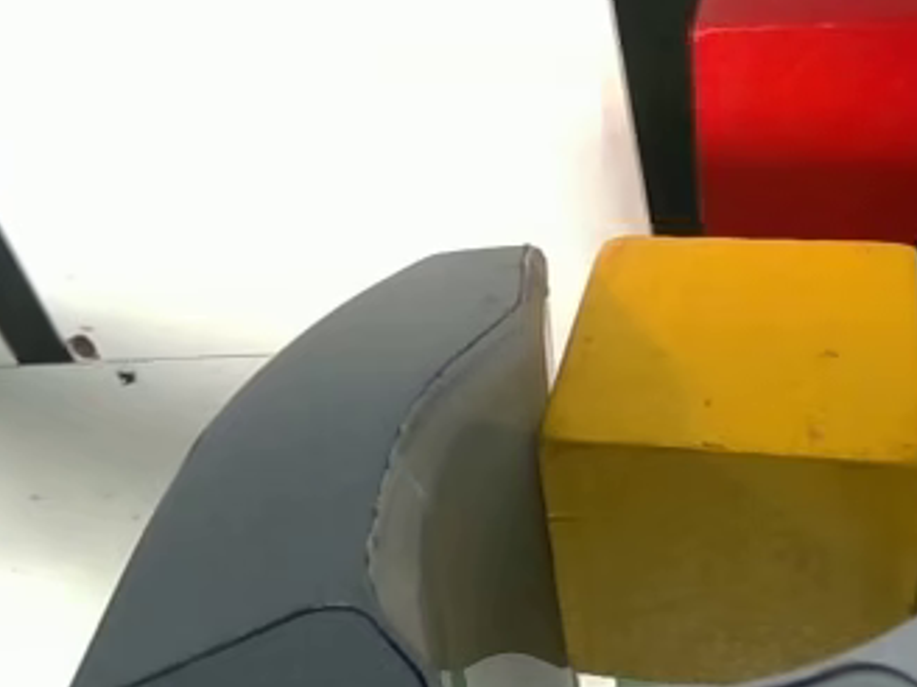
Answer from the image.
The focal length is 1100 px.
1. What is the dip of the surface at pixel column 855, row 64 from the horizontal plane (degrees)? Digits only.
2
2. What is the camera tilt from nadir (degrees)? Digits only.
39
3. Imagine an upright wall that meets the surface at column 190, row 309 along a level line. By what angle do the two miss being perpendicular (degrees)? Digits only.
0
